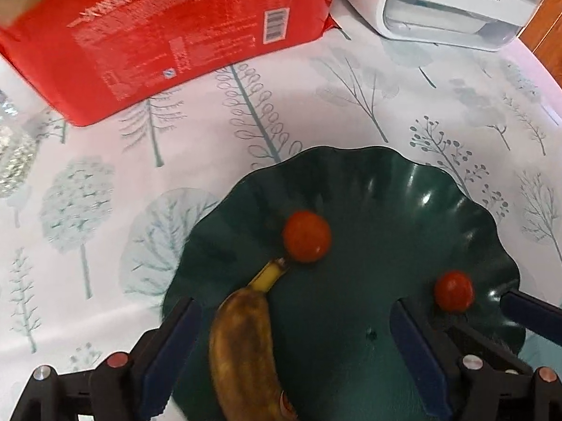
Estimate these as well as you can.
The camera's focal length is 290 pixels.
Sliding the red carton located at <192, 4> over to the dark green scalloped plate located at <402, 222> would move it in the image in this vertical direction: down.
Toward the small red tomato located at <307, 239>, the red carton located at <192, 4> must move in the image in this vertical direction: down.
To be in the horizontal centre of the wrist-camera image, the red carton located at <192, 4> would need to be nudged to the right.
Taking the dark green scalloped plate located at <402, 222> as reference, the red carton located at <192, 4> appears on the left side in the photo.
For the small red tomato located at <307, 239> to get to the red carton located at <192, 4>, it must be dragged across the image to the left.
